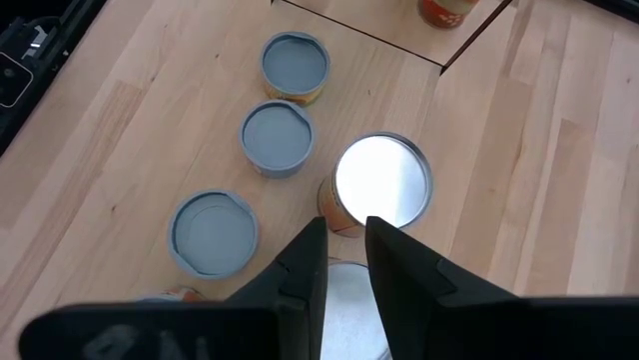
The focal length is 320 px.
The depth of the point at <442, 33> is 42 centimeters.
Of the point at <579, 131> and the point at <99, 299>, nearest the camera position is the point at <99, 299>.
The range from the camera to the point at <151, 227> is 32 centimeters.
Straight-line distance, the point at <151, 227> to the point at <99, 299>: 8 centimeters.
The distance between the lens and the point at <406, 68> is 35 centimeters.
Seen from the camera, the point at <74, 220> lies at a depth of 32 centimeters.
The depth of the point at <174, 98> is 35 centimeters.
